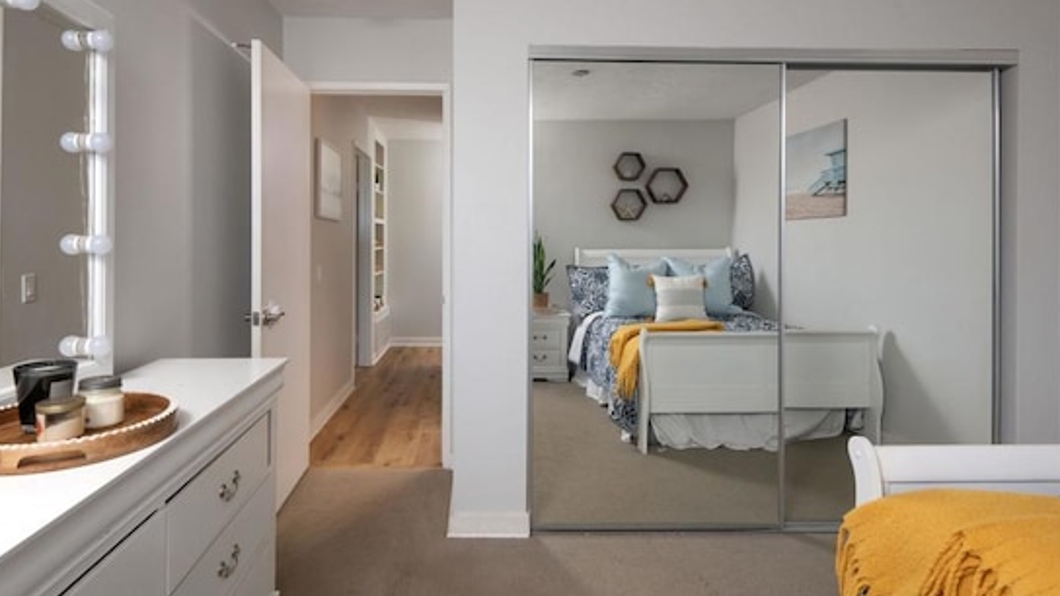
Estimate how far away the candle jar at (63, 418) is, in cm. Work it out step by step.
Edge pixels: (35, 418), (85, 418)
Actual size: about 9.4 cm
Size in pixels = 85 - 35 = 50 px
Focal length: about 560 px
Distance = focal length * actual size / size in pixels = 560 * 9.4 / 50 = 105.3 cm
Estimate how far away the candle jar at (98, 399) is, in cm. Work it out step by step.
Edge pixels: (101, 374), (101, 430)
Actual size: about 11.3 cm
Size in pixels = 430 - 374 = 56 px
Distance = focal length * actual size / size in pixels = 560 * 11.3 / 56 = 113.0 cm
